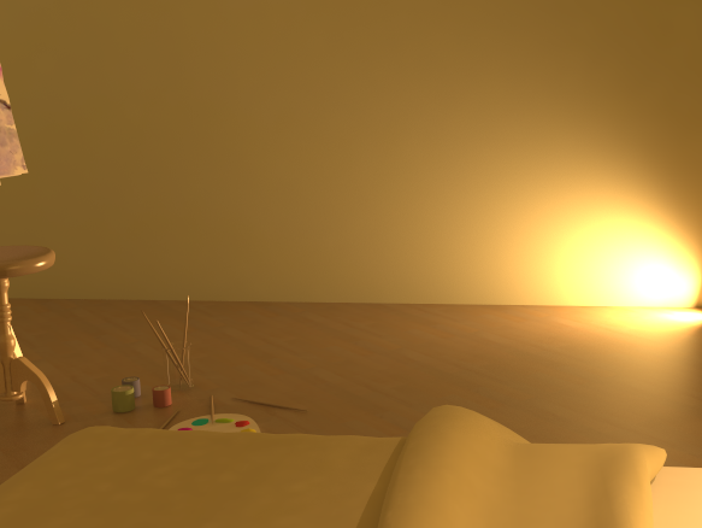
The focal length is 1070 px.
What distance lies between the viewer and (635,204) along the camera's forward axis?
463 cm

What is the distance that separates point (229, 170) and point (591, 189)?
1.68 meters

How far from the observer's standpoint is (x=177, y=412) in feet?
11.8

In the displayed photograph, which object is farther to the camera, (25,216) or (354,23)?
(25,216)

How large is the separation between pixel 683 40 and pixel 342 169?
162 cm

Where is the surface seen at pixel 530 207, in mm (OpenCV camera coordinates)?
(805, -251, 4742)

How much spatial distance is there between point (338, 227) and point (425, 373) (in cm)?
126

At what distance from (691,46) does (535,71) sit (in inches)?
26.7

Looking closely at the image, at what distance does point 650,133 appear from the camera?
4.55 metres

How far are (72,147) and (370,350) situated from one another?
6.33ft

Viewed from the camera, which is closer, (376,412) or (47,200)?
(376,412)

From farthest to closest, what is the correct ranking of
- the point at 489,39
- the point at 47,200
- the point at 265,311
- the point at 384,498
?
the point at 47,200 → the point at 265,311 → the point at 489,39 → the point at 384,498

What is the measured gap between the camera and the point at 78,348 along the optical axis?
14.6ft

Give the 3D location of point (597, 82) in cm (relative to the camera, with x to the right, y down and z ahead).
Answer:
(107, -79, 456)

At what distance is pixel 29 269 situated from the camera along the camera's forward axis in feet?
11.2

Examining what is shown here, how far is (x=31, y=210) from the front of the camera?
534cm

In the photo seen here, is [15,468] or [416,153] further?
[416,153]

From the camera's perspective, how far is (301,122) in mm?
4917

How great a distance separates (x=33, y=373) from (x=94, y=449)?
60.2 inches

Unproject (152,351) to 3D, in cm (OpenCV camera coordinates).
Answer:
(-79, 35, 437)

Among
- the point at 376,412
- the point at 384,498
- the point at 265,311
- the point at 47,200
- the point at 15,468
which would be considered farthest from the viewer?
the point at 47,200

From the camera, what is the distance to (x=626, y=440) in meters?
3.14

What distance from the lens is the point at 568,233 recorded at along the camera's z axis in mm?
4722
